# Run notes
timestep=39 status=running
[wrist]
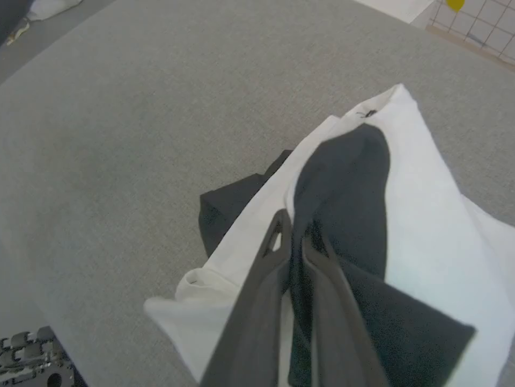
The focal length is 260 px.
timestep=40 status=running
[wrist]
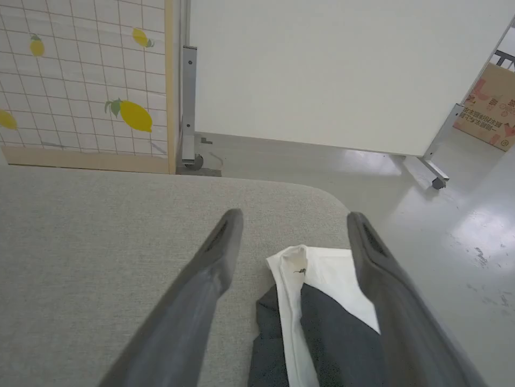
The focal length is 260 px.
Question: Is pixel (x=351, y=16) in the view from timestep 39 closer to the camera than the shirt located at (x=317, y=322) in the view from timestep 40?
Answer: No

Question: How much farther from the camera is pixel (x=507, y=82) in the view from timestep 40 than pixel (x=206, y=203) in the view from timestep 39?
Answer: 57.3 in

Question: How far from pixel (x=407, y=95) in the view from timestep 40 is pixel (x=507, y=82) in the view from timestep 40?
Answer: About 55.3 in

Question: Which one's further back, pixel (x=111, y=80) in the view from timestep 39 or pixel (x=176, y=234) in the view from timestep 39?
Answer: Pixel (x=111, y=80) in the view from timestep 39

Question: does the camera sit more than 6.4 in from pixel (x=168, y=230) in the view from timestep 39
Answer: Yes

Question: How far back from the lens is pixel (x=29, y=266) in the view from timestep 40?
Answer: About 9.3 in

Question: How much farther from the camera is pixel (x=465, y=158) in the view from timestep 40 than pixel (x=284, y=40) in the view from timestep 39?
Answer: 49.4 in

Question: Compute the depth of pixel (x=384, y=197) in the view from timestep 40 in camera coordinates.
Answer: About 42.2 in

